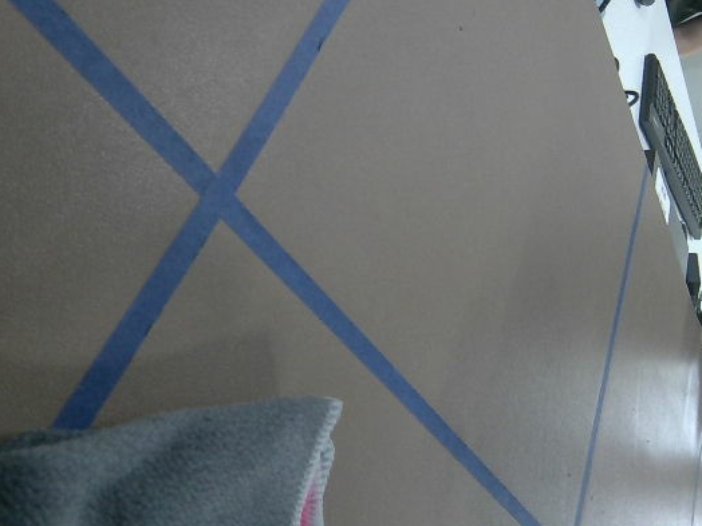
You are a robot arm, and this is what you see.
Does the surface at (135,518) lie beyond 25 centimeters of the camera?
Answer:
No.
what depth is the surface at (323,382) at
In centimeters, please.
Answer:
24.7 centimeters.
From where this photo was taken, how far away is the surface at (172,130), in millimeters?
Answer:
193 millimeters.
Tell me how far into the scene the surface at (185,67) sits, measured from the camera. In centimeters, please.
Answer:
19.7 centimeters.
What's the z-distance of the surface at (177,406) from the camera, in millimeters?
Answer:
194 millimeters.
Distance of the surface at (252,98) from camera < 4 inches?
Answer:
No.
